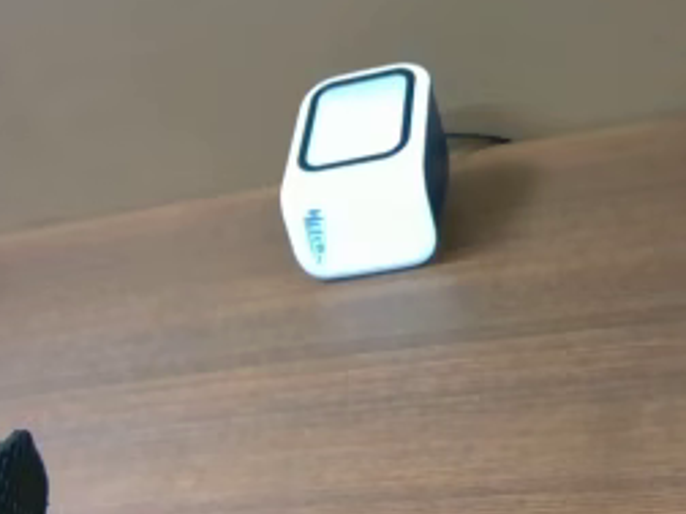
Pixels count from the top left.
depth of pixel 643,450 (cm):
34
pixel 308,297 to pixel 643,450 straight line (cm):
24
pixel 638,460 camera distance (cm):
34
distance from camera to pixel 235,194 (cm):
71
nearer the camera, pixel 178,44 or pixel 308,297:
pixel 308,297
depth to pixel 396,55 (cm):
62
line length pixel 178,44 to pixel 496,189 (cm):
26
pixel 496,189 depth value (cm):
57
